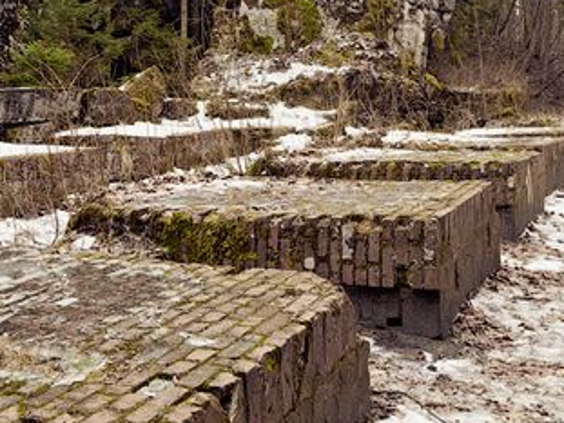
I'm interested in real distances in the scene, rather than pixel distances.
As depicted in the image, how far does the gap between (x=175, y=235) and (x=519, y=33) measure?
24205 millimetres

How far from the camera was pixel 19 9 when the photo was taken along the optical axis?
11.3 meters

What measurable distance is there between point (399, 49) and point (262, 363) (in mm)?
11060

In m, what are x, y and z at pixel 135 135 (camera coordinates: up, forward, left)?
(0.69, 6.86, 1.33)

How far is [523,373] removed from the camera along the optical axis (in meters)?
3.26

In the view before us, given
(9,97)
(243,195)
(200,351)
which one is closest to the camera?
(200,351)

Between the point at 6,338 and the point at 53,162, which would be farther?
the point at 53,162

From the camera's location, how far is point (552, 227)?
6363 mm

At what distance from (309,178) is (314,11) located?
747cm

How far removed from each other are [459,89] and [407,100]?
1.65 metres

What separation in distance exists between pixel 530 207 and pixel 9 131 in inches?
207

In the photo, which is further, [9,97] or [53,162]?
[9,97]

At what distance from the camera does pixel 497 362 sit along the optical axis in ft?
11.0

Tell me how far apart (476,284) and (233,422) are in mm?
2774

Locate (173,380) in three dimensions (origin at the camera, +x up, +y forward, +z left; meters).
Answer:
(-0.37, 1.69, 0.24)

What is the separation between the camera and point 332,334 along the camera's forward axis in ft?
7.80

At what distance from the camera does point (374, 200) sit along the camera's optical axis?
401cm

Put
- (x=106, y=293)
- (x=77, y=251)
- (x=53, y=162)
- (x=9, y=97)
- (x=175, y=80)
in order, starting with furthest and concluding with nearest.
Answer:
(x=175, y=80)
(x=9, y=97)
(x=53, y=162)
(x=77, y=251)
(x=106, y=293)

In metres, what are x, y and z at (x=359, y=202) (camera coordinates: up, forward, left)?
(0.05, 3.94, -0.36)

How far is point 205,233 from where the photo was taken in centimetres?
358

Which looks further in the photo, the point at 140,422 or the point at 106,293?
the point at 106,293

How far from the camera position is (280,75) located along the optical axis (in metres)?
11.4

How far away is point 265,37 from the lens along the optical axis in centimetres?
1212
